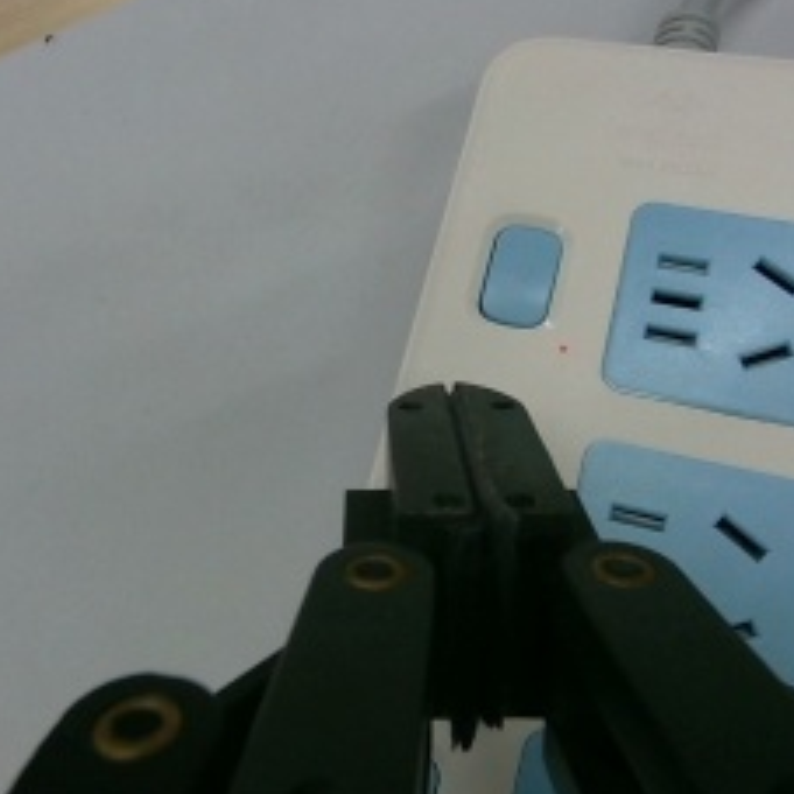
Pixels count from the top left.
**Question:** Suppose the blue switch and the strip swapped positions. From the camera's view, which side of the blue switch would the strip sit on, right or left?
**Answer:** left

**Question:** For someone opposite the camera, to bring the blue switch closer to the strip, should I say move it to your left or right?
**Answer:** left

